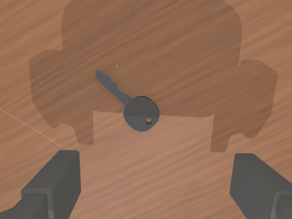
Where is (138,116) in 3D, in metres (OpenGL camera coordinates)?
(-0.004, -0.004, -0.125)

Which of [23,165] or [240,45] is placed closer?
[240,45]

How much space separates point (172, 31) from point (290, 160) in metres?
0.115

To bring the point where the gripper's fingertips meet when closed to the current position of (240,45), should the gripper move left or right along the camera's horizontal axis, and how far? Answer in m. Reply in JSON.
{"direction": "right", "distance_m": 0.050}

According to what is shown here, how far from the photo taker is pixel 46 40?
120 millimetres

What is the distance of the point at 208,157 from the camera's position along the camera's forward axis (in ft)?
0.438

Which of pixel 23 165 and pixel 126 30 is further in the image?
pixel 23 165

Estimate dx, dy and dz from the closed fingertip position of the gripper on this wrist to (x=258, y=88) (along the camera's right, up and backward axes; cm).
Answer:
(6.4, 4.5, -2.4)

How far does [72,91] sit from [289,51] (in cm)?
13.5

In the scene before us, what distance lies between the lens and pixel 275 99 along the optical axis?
0.405 ft

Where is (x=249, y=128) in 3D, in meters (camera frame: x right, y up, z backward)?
(0.067, -0.012, -0.128)

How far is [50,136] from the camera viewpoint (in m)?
0.134

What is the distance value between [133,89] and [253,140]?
0.281 feet

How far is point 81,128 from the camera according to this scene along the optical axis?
5.19 inches

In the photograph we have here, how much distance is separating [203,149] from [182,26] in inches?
3.12

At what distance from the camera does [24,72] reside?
0.410ft

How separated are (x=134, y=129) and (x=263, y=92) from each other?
3.30 inches

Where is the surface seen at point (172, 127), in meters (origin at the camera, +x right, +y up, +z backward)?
(0.018, -0.012, -0.130)

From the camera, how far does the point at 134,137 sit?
132mm

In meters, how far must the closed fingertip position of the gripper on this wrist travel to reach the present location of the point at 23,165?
0.101

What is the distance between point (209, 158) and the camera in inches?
5.25

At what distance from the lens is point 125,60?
121 mm

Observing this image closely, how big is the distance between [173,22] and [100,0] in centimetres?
4.4
